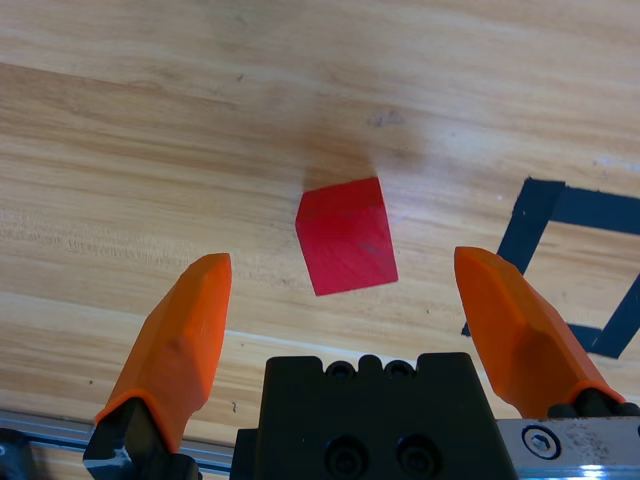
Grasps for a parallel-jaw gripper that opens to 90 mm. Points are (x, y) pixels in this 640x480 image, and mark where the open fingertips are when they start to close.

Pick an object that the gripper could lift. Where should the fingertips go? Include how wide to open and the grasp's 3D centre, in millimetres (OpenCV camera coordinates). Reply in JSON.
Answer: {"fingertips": [[289, 237], [408, 213]], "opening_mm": 62, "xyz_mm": [15, -9, 201]}

